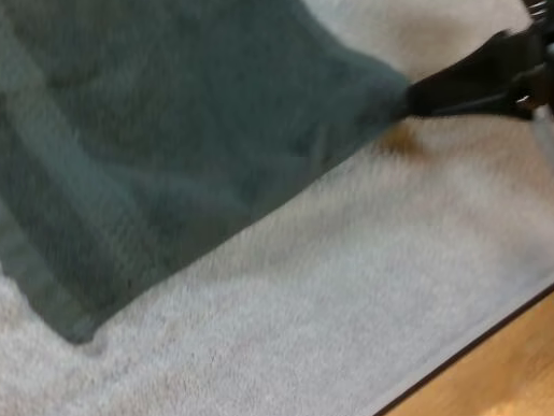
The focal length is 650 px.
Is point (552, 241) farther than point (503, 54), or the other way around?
point (552, 241)

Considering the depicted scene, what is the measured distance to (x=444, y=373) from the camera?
44.6cm

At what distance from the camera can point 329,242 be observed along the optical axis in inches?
16.89

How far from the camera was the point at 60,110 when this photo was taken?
0.363 m

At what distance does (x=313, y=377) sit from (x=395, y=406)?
65 mm

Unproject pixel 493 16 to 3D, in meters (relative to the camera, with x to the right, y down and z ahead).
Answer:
(0.191, -0.169, 0.591)

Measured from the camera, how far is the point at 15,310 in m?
0.321

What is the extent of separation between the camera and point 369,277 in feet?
1.436

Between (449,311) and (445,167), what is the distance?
0.112 meters

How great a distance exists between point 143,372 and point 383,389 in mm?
159

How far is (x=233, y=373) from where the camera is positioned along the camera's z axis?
1.211ft

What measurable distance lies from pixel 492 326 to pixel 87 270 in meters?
0.296

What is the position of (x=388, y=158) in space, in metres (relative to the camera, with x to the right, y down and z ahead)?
(0.081, -0.036, 0.478)

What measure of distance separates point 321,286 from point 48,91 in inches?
7.83

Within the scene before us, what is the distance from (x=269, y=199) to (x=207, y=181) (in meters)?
0.044

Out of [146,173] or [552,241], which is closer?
[146,173]

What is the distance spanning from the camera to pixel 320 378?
15.61 inches

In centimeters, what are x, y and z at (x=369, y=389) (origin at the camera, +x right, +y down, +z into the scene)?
(5.8, 11.4, 41.2)

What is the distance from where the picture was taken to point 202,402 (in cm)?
35.4

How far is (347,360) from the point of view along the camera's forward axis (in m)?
0.411
